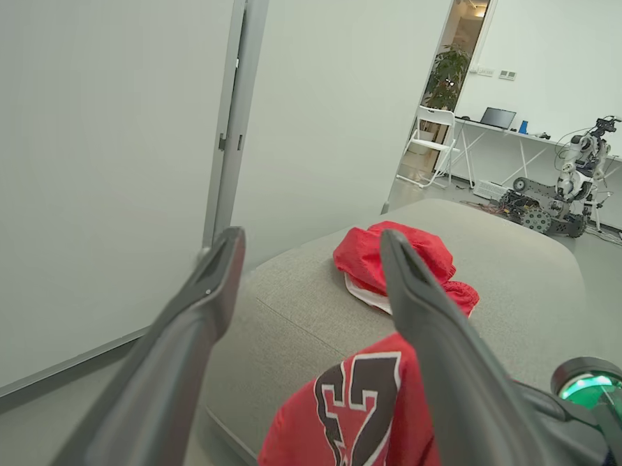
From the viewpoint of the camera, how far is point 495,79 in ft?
11.253

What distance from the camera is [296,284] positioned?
516mm

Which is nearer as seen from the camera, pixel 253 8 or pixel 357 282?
pixel 357 282

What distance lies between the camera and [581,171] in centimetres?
245.4

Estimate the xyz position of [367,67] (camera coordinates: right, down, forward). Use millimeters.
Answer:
(172, -502, 1014)

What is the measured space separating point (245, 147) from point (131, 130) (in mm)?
263

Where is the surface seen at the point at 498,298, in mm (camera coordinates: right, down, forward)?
(315, 110, 580)

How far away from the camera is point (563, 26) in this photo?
9.662ft

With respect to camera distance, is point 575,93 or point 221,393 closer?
point 221,393

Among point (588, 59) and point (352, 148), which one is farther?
point (588, 59)

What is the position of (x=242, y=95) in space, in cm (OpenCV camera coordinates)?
(-14.0, -28.3, 68.8)

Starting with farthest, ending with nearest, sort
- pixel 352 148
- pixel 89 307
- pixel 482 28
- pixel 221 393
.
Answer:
1. pixel 482 28
2. pixel 352 148
3. pixel 89 307
4. pixel 221 393

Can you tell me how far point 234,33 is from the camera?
2.007 ft

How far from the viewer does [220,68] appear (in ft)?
2.022

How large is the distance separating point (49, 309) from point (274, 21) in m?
0.674

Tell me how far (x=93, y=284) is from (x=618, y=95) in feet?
12.875

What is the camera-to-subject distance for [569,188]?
8.066 feet

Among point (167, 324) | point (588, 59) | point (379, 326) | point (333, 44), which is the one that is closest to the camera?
point (167, 324)

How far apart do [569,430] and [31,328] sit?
0.680 metres

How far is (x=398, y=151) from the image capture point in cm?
147.0

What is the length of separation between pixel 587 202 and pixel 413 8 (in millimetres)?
2284

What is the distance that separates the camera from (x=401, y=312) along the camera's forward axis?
87mm

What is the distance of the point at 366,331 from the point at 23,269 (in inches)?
19.84
